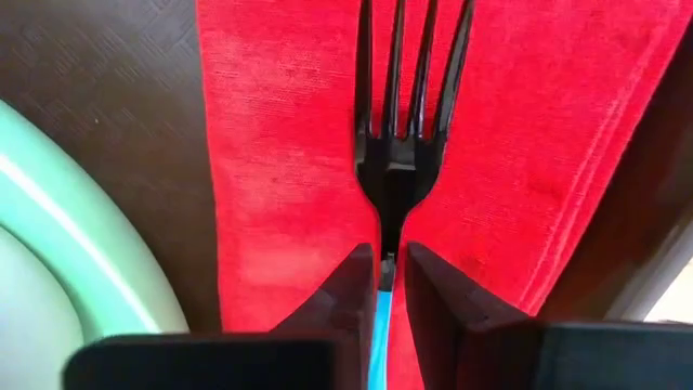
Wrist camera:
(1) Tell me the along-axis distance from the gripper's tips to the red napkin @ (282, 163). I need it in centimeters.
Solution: 0.6 cm
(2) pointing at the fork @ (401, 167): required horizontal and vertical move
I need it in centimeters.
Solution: Right by 0.3 cm; up by 2.9 cm
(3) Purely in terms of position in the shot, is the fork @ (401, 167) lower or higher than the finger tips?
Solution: Higher
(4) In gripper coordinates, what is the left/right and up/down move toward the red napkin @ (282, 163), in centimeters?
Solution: Left by 3.2 cm; up by 2.8 cm
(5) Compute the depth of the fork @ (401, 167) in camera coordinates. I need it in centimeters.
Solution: 9.8 cm
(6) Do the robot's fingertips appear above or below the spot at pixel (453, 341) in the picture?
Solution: Above
